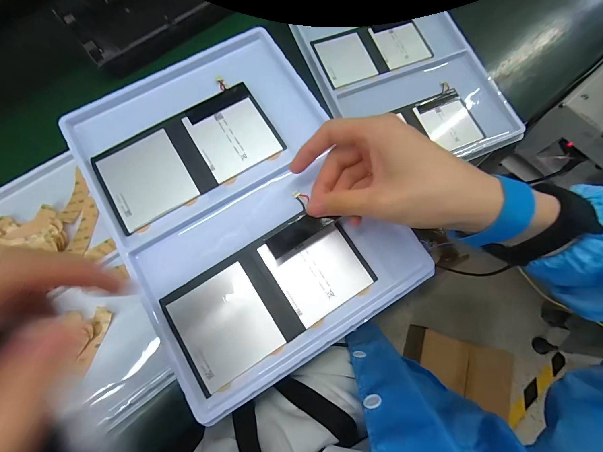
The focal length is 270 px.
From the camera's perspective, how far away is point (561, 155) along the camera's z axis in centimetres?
58.0

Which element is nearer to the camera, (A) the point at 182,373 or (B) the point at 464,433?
(A) the point at 182,373

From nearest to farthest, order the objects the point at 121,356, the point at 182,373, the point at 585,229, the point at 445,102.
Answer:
the point at 585,229, the point at 182,373, the point at 121,356, the point at 445,102

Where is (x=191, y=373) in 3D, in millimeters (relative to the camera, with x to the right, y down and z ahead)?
(-92, 123, 228)

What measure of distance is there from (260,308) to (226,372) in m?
0.058

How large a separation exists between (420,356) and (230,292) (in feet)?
2.697

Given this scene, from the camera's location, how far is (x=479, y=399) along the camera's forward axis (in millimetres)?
808

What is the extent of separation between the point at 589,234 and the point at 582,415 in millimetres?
142

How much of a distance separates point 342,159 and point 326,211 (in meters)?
0.049

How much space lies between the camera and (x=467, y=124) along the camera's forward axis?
404 millimetres

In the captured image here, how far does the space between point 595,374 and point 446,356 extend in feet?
2.263

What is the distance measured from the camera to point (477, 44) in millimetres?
803

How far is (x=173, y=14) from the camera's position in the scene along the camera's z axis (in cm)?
43.2

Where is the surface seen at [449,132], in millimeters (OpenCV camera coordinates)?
(217, -137, 402)

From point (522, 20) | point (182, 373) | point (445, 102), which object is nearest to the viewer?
point (182, 373)

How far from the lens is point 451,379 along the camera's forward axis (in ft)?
2.716

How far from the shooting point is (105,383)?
32.7cm

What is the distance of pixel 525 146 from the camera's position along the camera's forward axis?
566 mm

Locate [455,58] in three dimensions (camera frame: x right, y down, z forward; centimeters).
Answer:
(24.2, -26.4, 43.2)

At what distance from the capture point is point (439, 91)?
1.389 feet

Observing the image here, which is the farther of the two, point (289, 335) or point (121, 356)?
point (121, 356)

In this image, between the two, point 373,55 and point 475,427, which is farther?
point 373,55

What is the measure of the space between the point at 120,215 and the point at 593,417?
413mm
